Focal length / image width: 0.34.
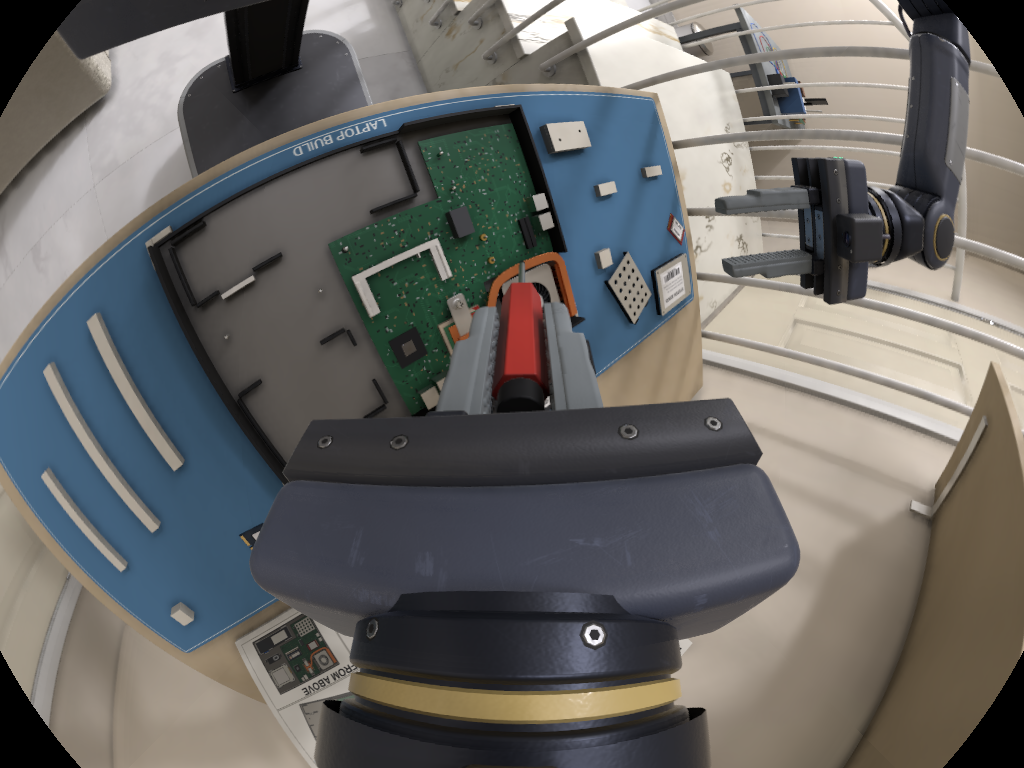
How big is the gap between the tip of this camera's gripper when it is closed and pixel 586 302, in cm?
25.3

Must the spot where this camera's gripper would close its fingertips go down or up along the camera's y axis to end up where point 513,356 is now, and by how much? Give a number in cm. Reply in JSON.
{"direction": "down", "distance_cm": 1.9}

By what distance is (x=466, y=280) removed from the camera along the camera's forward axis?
0.291 m

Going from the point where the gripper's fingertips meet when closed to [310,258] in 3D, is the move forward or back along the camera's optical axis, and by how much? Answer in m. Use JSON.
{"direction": "forward", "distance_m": 0.056}

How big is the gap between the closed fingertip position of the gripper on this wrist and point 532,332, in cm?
2.7

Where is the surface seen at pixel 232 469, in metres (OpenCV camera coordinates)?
(-0.231, 0.071, 0.216)

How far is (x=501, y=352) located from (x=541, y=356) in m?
0.015

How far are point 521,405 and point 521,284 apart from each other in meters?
0.089

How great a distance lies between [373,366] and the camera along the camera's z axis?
26.9 cm

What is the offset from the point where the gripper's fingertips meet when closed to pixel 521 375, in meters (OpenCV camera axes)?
(-0.001, 0.026, -0.046)

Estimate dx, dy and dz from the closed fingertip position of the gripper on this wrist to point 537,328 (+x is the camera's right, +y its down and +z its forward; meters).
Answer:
(0.006, 0.005, -0.017)

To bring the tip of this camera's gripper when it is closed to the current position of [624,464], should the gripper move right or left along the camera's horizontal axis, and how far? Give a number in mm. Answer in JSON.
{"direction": "right", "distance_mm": 17}

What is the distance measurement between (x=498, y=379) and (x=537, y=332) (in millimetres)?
33

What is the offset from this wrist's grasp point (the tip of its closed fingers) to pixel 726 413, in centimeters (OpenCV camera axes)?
(4.6, 3.5, -9.0)

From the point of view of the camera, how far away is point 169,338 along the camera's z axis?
16.6cm

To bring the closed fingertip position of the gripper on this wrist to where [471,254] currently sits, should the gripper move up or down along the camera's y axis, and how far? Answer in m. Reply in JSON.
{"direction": "up", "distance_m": 0.084}

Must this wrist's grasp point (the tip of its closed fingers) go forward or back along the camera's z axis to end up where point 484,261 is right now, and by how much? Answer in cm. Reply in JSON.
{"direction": "forward", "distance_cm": 13.4}

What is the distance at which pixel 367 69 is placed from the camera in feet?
2.425

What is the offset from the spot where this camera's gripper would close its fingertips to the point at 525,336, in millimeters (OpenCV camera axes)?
(1, 10, -28)

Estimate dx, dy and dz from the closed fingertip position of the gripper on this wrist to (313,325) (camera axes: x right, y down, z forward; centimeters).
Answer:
(-15.5, -1.6, 7.1)
